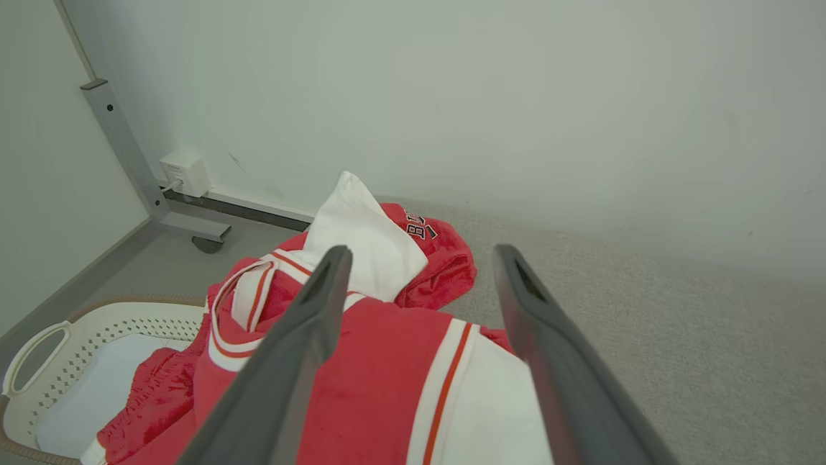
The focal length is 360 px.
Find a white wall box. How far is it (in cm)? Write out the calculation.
Location: (185, 174)
Opposite edges: (179, 152), (193, 196)
Apparent size = sqrt((193 - 179)^2 + (196 - 152)^2) = 46 px
Physical size: about 10.7 cm
Depth = focal length * physical size / apparent size = 360 * 10.7 / 46 = 83.7 cm
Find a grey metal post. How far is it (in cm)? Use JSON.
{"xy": [121, 148], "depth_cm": 66.6}
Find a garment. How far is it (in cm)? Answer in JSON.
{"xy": [384, 363], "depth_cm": 17.1}
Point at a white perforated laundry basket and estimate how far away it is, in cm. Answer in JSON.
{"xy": [31, 343], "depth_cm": 45.1}
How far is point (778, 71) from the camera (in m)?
0.41
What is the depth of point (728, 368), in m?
0.24
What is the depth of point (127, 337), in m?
0.55
